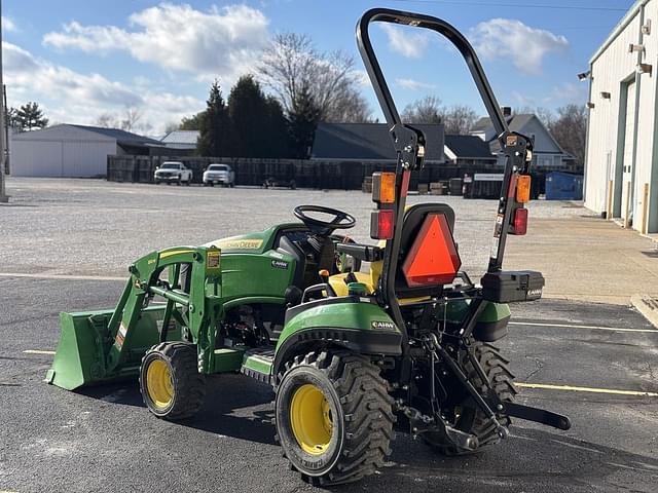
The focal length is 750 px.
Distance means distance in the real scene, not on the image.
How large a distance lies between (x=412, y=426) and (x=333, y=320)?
79cm

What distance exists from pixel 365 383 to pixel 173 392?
72.1 inches

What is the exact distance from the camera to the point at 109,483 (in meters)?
4.34

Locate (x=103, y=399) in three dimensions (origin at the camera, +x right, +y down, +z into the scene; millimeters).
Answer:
(-1799, 1217, 5953)

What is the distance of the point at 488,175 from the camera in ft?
149

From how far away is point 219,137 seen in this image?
6638 cm

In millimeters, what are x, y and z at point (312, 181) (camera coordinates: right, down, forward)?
(-1327, -5106, 58406)

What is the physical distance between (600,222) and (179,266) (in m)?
23.9

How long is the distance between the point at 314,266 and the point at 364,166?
51959 millimetres

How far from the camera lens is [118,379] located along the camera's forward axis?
6.25 m

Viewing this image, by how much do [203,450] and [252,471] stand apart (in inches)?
20.2

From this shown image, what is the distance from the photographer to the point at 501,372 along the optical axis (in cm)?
485

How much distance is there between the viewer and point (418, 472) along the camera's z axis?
4.55 meters

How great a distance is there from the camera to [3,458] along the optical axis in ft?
15.4

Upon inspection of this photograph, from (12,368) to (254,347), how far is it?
271cm

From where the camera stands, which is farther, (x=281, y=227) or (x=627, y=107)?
(x=627, y=107)

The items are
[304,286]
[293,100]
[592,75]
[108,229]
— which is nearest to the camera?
[304,286]

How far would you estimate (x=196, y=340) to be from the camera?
532 centimetres

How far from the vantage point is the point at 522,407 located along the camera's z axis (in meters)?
4.46

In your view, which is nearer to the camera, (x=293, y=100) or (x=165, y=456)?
(x=165, y=456)

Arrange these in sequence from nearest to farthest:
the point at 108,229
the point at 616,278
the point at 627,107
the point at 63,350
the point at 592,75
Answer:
1. the point at 63,350
2. the point at 616,278
3. the point at 108,229
4. the point at 627,107
5. the point at 592,75

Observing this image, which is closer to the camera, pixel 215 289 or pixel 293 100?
pixel 215 289

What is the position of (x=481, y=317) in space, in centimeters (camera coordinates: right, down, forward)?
(98, 46, 481)
